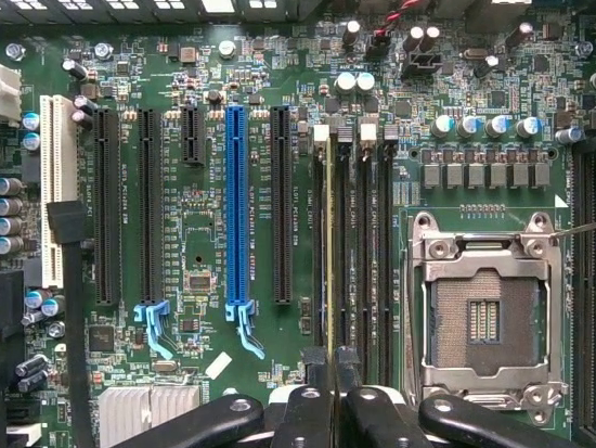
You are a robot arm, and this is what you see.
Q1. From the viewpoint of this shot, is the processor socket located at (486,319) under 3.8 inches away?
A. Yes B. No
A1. B. No

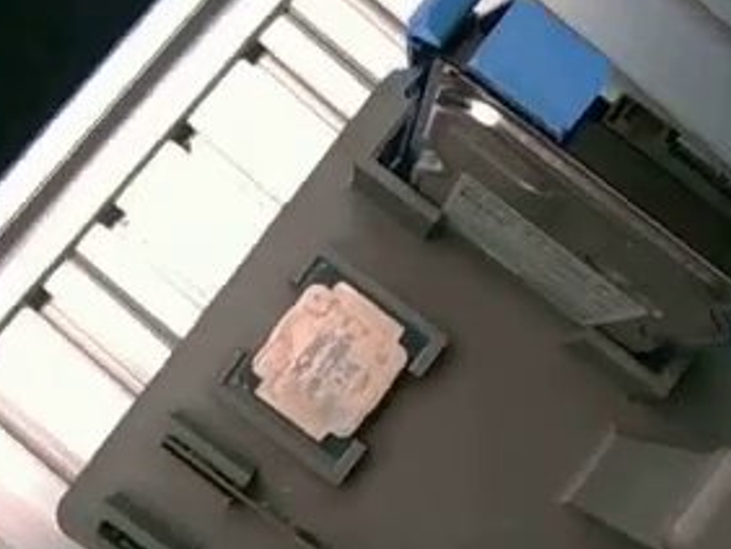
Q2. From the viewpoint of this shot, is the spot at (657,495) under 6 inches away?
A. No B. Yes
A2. A. No

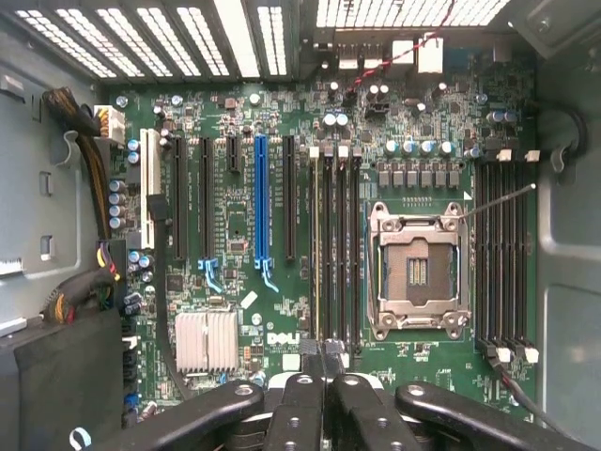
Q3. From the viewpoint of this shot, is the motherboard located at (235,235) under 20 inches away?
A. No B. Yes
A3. B. Yes

